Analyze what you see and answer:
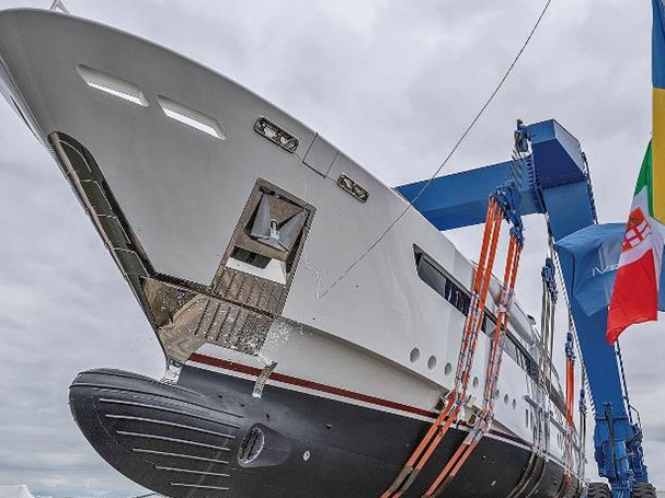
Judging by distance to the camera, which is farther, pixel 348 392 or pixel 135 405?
pixel 348 392

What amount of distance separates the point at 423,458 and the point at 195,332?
2911 mm

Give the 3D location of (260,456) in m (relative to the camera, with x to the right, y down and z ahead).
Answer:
(-0.60, 1.74, 4.83)

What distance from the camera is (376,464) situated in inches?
221

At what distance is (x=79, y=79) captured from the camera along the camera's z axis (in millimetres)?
4150

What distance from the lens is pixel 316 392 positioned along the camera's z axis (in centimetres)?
516

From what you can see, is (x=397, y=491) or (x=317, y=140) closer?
(x=317, y=140)

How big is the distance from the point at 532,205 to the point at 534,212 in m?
0.31

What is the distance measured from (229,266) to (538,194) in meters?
6.58

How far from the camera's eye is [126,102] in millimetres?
4248

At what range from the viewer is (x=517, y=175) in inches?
325

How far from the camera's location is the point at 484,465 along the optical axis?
7.28m

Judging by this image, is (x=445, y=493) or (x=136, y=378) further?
(x=445, y=493)

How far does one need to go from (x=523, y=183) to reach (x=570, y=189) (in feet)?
2.87

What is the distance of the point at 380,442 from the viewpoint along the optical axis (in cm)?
562

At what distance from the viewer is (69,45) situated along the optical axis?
13.3ft

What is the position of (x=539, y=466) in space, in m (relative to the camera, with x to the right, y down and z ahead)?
(3.52, 3.69, 9.49)

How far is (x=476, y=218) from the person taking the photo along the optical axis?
30.8 ft

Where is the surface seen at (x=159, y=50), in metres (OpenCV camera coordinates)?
(-1.29, -1.49, 4.19)

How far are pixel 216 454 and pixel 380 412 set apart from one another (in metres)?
1.69

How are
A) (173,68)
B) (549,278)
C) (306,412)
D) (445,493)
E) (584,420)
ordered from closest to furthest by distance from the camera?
(173,68), (306,412), (445,493), (549,278), (584,420)

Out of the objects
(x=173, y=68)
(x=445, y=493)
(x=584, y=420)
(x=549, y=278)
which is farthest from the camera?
(x=584, y=420)

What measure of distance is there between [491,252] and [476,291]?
55cm
